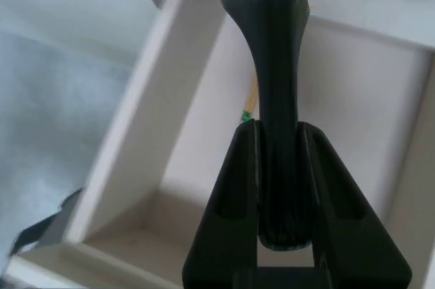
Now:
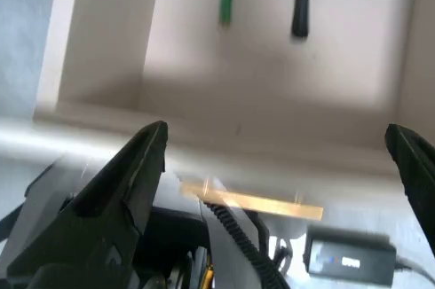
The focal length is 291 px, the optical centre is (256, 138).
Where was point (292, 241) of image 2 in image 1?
out of view
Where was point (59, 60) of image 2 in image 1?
[87, 207]
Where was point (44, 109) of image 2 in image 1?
[67, 246]
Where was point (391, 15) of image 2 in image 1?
[387, 176]
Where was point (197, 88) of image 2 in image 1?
[203, 207]
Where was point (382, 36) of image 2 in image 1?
[375, 193]
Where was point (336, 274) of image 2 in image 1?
out of view
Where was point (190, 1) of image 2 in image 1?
[212, 129]
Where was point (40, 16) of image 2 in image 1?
[94, 77]
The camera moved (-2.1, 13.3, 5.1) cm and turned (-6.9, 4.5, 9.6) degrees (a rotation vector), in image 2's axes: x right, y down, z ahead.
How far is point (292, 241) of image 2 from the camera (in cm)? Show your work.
Match in image 1: out of view, so can't triangulate
Depth ≈ 73.0 cm
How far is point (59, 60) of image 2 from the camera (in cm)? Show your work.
Match in image 1: (87, 207)
Lens distortion: small
Corrected for the turn = (87, 207) rotated by (6.9, -4.5, -9.6) degrees = (72, 203)
Shift in y = 203 - 60 = 143 px
Pixels from centre = 203 - 138 = 65 px
Depth = (focal length * move down - pixels from centre * move ahead) / shift = (291 * 13.3 - 65 * 5.1) / 143 = (3870.3 - 331.5) / 143 = 3538.8 / 143 = 24.7 cm
